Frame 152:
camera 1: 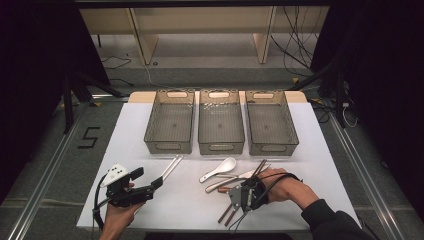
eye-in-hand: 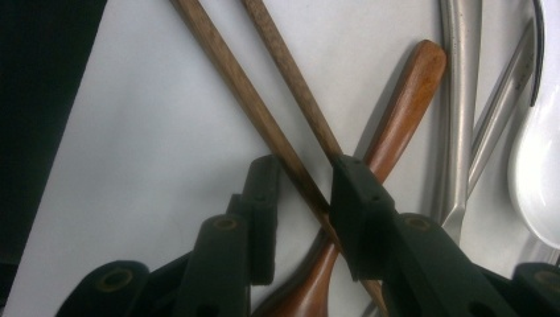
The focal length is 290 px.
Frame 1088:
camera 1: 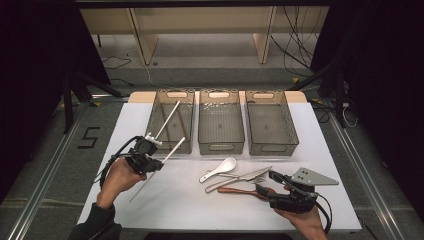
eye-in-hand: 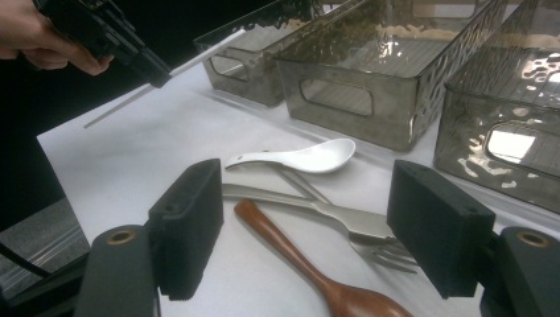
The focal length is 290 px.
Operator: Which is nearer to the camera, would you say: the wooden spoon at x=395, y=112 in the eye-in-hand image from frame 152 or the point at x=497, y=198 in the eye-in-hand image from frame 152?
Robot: wooden spoon at x=395, y=112 in the eye-in-hand image from frame 152
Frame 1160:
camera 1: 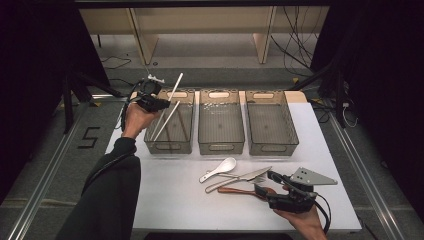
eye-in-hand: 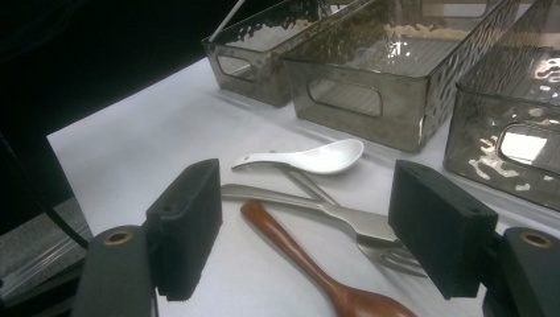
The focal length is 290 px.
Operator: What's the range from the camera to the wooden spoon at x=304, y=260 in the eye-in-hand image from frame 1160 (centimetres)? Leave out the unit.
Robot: 20.0
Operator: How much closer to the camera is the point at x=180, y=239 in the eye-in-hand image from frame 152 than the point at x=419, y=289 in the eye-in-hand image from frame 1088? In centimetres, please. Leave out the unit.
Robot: 6.2
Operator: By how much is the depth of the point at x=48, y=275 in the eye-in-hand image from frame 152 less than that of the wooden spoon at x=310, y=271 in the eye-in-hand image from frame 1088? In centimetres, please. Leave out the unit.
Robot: 9.0
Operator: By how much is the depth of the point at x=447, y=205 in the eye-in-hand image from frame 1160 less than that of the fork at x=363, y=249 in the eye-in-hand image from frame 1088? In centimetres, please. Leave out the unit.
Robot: 12.6
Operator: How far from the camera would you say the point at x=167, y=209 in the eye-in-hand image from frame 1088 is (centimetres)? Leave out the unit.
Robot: 7.0
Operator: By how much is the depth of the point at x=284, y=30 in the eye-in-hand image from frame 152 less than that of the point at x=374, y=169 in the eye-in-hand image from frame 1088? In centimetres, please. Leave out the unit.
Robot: 14.9
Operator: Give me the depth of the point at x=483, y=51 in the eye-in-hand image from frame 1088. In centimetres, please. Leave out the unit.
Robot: 22.6
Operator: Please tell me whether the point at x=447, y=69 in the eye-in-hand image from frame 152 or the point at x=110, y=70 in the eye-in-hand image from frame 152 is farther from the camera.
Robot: point at x=447, y=69 in the eye-in-hand image from frame 152
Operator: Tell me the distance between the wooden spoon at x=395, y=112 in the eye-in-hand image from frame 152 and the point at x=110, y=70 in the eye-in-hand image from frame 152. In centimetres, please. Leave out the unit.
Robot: 10.7
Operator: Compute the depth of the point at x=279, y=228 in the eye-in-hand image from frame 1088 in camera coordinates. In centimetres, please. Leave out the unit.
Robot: 23.3
